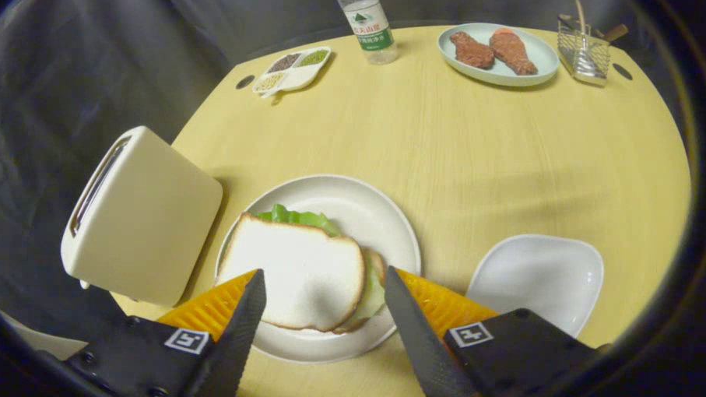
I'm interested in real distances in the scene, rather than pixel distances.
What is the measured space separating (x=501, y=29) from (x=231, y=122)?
57.0cm

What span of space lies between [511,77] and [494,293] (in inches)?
11.60

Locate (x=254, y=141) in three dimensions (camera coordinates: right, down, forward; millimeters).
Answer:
(-155, -103, 375)

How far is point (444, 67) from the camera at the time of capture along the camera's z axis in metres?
0.339

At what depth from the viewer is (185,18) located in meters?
0.480

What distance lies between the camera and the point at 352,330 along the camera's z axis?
193 millimetres

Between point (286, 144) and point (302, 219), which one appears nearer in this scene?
point (302, 219)

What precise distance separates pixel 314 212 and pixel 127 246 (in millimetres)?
215

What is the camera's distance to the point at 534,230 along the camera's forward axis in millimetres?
194

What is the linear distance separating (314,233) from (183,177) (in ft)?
0.606

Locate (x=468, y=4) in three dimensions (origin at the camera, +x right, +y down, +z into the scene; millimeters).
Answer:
(298, -511, 381)

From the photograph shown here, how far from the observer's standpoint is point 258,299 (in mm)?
124

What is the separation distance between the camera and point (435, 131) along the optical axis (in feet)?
0.926

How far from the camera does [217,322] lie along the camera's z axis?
83mm

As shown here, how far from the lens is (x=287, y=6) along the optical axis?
1.584ft

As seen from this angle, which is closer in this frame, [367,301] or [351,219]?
[367,301]

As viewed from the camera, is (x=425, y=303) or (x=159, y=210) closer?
(x=425, y=303)

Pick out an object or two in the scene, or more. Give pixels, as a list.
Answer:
- top bread slice (297, 272)
